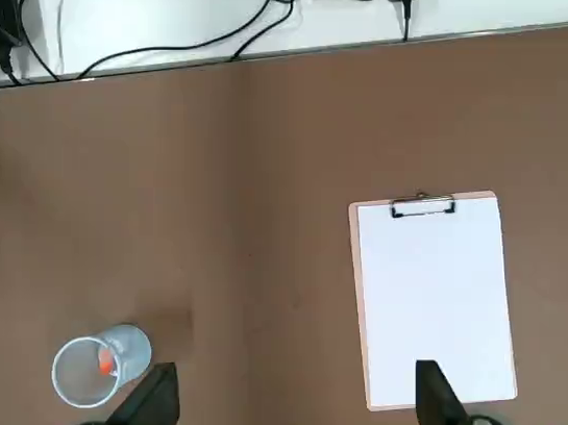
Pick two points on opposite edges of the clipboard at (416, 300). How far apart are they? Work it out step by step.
True span: about 22.2 cm
Edge pixels: (358, 306), (506, 292)
Span in the image = sqrt((506 - 358)^2 + (306 - 292)^2) = 149 px
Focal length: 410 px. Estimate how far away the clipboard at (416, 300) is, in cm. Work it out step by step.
Distance = focal length * true span / span in the image = 410 * 22.2 / 149 = 61.1 cm
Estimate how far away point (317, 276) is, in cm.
60.7
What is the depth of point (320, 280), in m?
0.61
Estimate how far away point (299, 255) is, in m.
0.61
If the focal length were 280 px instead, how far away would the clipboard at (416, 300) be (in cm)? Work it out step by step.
Distance = focal length * true span / span in the image = 280 * 22.2 / 149 = 41.7 cm
